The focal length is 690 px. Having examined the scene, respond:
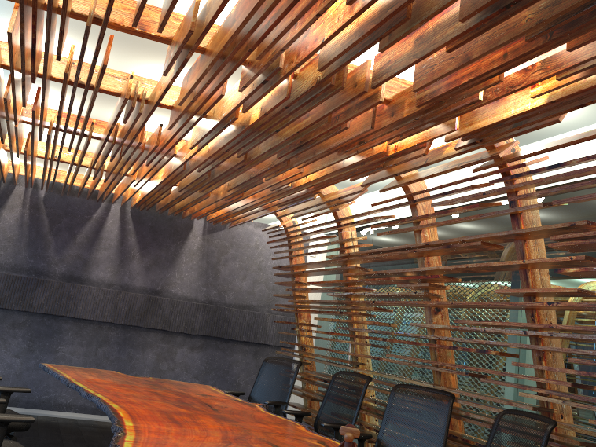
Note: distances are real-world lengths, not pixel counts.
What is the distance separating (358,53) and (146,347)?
7.50m

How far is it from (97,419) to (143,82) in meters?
5.93

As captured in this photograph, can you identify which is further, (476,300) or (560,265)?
(476,300)

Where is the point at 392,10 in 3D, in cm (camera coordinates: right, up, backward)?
(42, 95, -299)

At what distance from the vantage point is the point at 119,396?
5.74 meters

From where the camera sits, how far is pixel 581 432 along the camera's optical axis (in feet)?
14.0

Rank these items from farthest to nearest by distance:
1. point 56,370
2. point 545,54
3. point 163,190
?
point 163,190, point 56,370, point 545,54

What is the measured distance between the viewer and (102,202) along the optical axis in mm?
9939

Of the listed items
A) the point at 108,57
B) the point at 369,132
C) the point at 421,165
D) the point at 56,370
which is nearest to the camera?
the point at 108,57

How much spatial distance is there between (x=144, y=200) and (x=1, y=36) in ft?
12.6

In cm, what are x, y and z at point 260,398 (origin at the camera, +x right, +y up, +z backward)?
(-40, -186, -768)

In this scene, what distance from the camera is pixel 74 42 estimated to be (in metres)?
5.66

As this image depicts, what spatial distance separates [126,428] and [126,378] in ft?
10.6

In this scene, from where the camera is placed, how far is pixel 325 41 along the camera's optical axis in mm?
3376

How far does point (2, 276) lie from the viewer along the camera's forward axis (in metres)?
9.47

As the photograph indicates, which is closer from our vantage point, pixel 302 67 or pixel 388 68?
pixel 388 68

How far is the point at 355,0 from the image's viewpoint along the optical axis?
9.56ft

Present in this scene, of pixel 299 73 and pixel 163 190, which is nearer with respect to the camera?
pixel 299 73

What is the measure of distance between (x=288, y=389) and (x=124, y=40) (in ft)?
13.1

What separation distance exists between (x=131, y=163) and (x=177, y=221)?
3.40 m

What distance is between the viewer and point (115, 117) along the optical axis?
5413 millimetres

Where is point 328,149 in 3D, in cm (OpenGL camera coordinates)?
(24, 58, -538)

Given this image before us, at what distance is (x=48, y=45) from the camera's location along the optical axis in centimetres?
401
